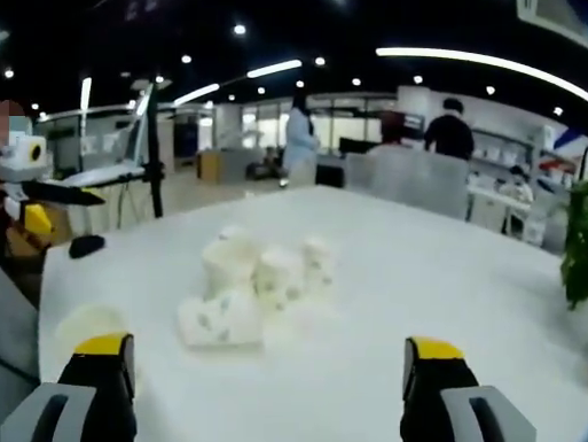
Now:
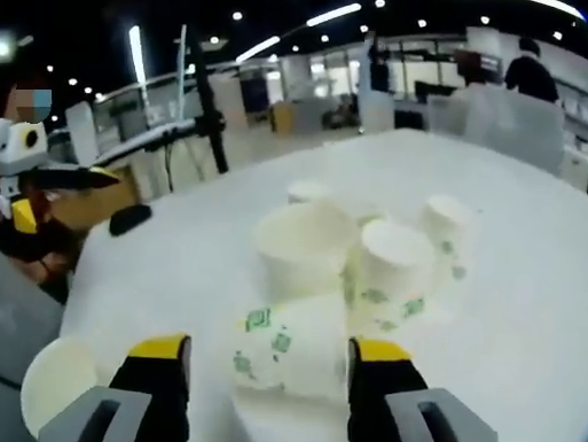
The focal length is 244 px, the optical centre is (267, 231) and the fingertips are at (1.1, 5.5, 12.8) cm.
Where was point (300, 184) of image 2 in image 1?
[230, 229]
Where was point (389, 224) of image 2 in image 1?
[278, 249]
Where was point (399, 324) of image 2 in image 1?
[285, 306]
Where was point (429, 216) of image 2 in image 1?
[305, 246]
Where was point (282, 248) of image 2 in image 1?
[220, 261]
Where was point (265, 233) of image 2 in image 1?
[210, 254]
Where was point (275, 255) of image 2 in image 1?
[216, 262]
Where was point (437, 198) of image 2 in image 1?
[322, 237]
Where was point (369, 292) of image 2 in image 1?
[265, 285]
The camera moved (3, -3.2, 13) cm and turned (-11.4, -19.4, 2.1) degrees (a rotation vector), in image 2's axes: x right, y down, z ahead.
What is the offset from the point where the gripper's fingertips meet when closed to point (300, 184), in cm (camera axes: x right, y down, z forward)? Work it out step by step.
Same point in image 1: (230, 229)
Lens distortion: too large to triangulate
Depth ≈ 23.1 cm
Right of the camera ≈ 3.3 cm
Down from the camera ≈ -4.6 cm
Offset = (right, down, depth) - fingertips = (3.3, -4.6, 23.1) - (1.1, 5.5, 12.8) = (2.2, -10.1, 10.3) cm
Would closing now pinch that exact spot? no
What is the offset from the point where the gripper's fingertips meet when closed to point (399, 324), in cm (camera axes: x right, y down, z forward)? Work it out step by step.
Same point in image 1: (285, 306)
Lens distortion: too large to triangulate
Depth ≈ 14.2 cm
Right of the camera ≈ 9.2 cm
Down from the camera ≈ 6.4 cm
Offset = (right, down, depth) - fingertips = (9.2, 6.4, 14.2) - (1.1, 5.5, 12.8) = (8.1, 0.9, 1.4) cm
Would closing now pinch that exact spot? no
